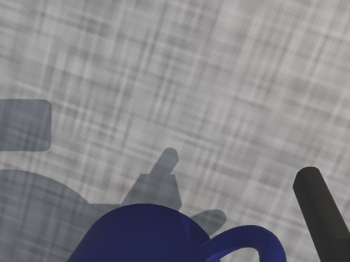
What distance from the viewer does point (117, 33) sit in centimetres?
17.1

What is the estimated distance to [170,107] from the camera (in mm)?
176

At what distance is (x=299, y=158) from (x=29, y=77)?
0.147 metres

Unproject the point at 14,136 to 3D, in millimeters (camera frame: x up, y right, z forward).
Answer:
(-3, -90, 188)

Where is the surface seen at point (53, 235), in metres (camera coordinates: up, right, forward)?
(-0.061, -0.071, 0.198)

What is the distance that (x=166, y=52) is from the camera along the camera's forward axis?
17.0 centimetres

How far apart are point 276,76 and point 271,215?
0.239ft

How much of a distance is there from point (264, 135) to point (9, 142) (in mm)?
138

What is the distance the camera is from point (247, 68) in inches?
6.63

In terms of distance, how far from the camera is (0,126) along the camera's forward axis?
187 mm

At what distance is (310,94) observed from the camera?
168 mm

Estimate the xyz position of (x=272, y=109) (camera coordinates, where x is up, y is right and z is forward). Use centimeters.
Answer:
(1.1, 4.9, 17.1)

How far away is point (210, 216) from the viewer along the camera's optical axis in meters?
0.187

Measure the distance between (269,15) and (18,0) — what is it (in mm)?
125

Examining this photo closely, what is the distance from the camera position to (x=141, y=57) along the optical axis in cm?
17.2

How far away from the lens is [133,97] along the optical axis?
177mm
